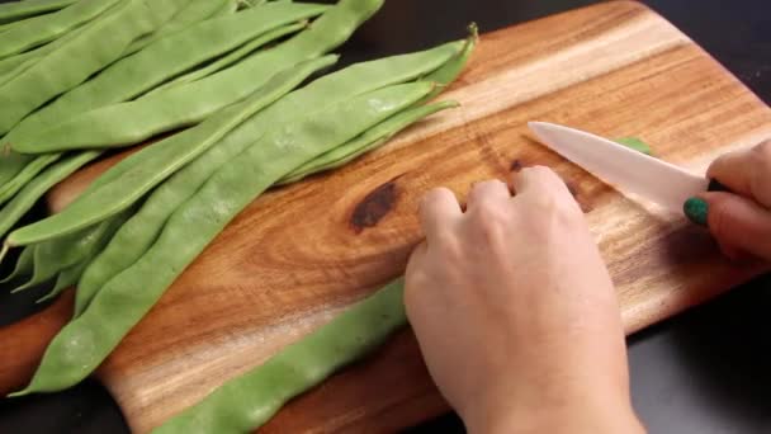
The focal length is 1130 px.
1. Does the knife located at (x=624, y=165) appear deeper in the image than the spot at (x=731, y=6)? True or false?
false
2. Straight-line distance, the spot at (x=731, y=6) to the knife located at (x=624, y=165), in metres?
0.216
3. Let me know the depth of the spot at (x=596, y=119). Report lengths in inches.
21.7
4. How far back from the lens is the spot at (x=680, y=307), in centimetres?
48.7
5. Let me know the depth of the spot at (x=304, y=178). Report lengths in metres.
0.534
